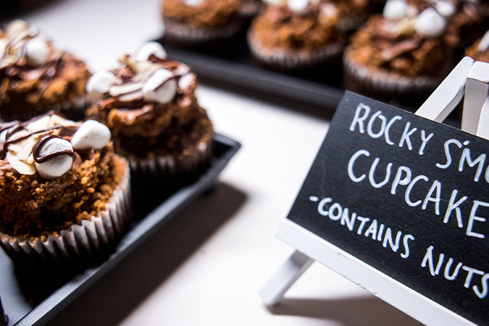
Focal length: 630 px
* **point-to-point distance the paper cupcake wrapper at <75, 233>–the white wooden easel at <474, 121>:** 159 mm
* **the paper cupcake wrapper at <75, 233> camera depth:** 260 mm
